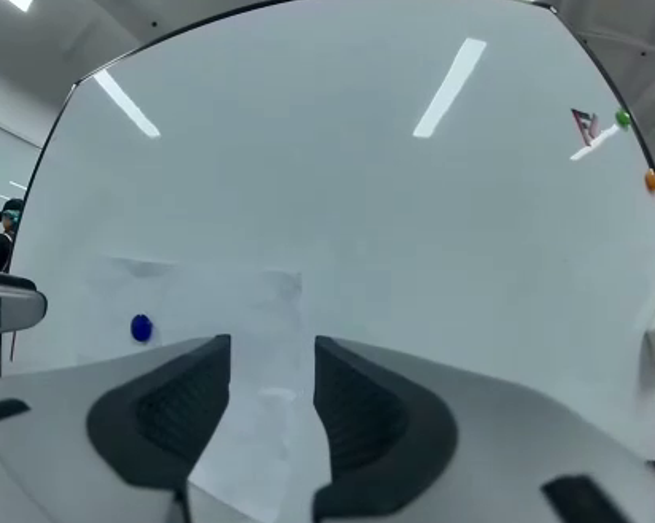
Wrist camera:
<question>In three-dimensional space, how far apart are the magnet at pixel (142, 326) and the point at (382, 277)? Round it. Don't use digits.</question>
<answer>Twenty-five centimetres.</answer>
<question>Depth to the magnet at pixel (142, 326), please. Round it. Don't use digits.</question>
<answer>Twenty-one centimetres.</answer>
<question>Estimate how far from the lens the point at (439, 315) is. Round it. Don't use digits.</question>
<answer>Twenty-one centimetres.</answer>
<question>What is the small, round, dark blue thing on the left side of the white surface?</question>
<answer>It looks like a blue magnet stuck to a whiteboard.</answer>
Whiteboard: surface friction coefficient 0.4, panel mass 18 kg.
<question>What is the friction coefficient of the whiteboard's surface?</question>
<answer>0.4</answer>
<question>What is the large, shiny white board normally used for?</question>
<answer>Writing and drawing with markers</answer>
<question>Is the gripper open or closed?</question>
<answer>It is open.</answer>
